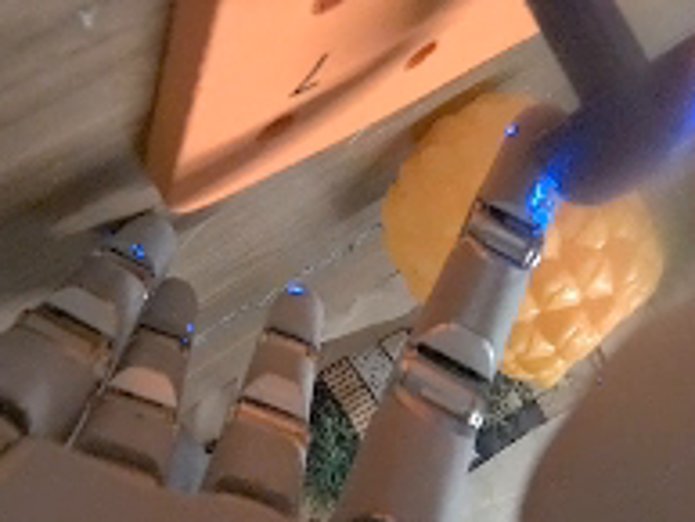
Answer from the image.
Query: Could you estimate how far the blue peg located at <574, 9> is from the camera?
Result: 0.132 m.
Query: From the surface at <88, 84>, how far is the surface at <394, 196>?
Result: 0.190 m.
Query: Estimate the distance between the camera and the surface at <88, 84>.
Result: 0.129 m.
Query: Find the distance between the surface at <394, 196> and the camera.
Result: 0.310 m.
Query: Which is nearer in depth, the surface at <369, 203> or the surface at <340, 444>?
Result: The surface at <369, 203>.
